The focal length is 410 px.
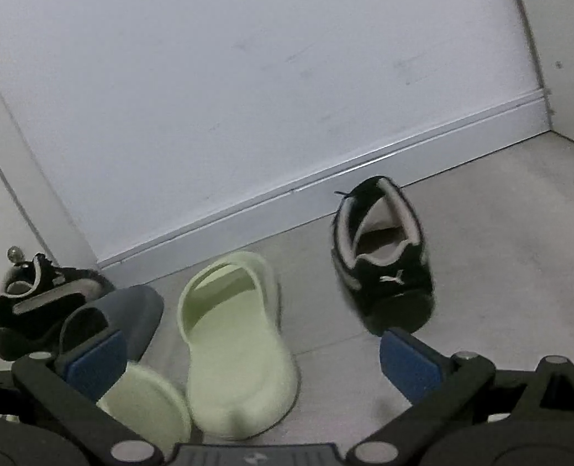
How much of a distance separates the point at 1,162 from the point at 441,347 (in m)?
0.642

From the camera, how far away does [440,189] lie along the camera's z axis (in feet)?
1.712

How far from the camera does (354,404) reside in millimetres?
293

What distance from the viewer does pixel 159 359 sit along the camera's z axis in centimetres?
41.9

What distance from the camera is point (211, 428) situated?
29.8 cm

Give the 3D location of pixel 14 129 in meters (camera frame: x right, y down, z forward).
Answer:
(-0.407, -0.157, 0.507)

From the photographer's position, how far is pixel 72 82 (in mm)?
494

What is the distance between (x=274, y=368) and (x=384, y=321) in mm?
99

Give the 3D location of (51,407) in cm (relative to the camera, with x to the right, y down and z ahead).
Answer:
(-4.4, 3.3, 6.3)

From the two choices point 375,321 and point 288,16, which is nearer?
point 375,321

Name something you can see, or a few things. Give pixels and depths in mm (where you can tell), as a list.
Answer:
- floor stop [15,256]
- grey-blue slide [123,314]: 431 mm

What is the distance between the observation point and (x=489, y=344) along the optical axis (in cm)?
28.4

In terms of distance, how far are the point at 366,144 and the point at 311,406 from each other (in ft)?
1.199

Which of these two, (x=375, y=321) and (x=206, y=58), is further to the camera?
(x=206, y=58)

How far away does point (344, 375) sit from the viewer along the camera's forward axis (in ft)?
1.060

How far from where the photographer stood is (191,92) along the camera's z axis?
512mm

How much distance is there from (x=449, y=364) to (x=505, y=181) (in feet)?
1.492
